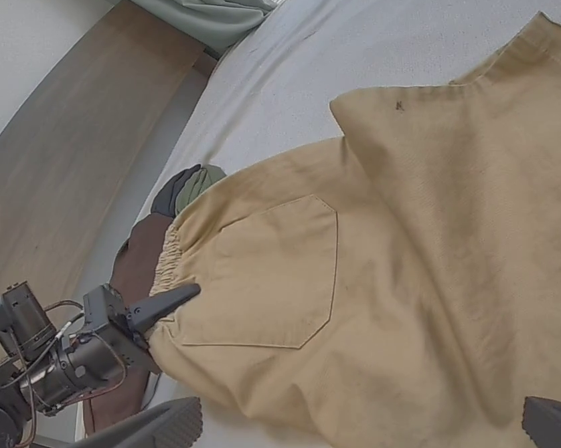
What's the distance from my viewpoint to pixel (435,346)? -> approx. 153 millimeters
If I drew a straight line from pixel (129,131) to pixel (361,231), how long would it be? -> approx. 1086 millimeters
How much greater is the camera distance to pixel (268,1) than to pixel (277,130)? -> approx. 695 millimeters
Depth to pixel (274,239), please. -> approx. 296 millimeters
